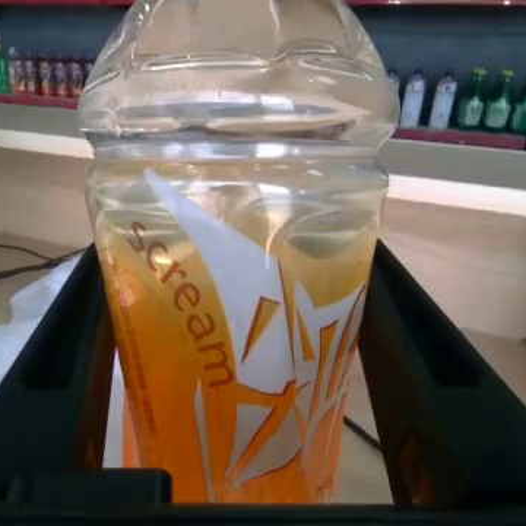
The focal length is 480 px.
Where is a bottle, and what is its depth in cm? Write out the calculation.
Pixel: (443, 101)
Edge pixels: (437, 128), (450, 70)
Span in pixels = sqrt((450 - 437)^2 + (128 - 70)^2) = 59 px
Real span: about 20.1 cm
Depth = focal length * real span / span in pixels = 480 * 20.1 / 59 = 163.5 cm
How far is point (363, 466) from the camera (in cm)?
30.1
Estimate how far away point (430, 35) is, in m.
1.673
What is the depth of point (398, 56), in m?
1.744
